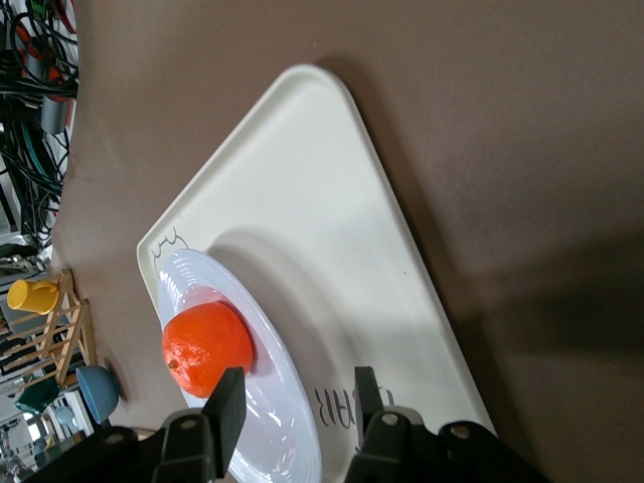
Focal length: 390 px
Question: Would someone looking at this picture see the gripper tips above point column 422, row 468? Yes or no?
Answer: Yes.

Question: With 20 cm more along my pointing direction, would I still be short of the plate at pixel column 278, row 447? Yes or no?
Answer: No

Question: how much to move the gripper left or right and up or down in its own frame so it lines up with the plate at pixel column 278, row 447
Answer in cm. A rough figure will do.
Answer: Move the gripper 3 cm to the left and 15 cm down.

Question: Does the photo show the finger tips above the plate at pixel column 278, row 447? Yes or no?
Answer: Yes.

